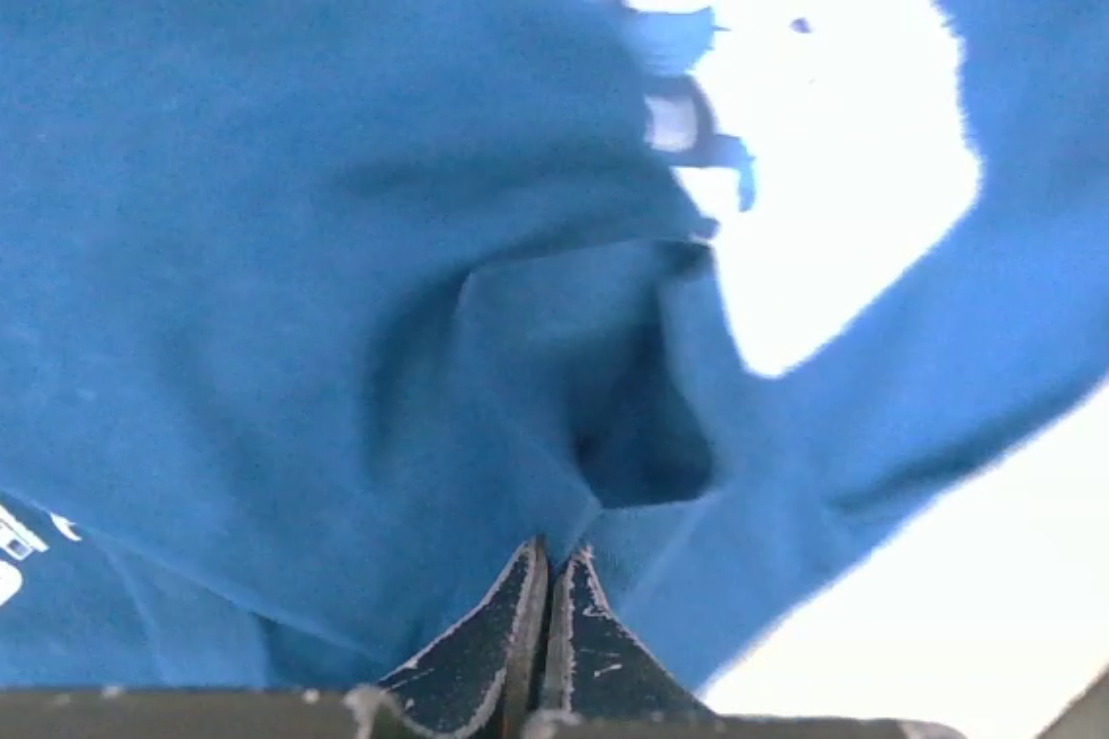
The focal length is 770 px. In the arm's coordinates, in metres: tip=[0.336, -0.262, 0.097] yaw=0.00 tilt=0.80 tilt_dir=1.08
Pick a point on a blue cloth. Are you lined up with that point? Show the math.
Blue cloth: pixel (345, 311)
Spot straight below the gripper: (456, 490)
Gap right in the picture ≈ -0.028 m
Gap up in the picture ≈ 0.048 m
Picture right, in the arm's axes = (cos(yaw), sin(yaw)) = (cos(0.00), sin(0.00)) = (1.000, 0.000)
Picture up, in the arm's axes = (-sin(yaw), cos(yaw)) = (0.000, 1.000)
Move = gap right × picture right + gap up × picture up = -0.028 × (1.000, 0.000) + 0.048 × (0.000, 1.000) = (-0.028, 0.048) m
New position = tip + move = (0.336, -0.262) + (-0.028, 0.048) = (0.308, -0.214) m
Length of the move = √((-0.028)² + 0.048²) = 0.056 m
Lined up (within 0.02 m)? 0.056 ≥ 0.02, so no
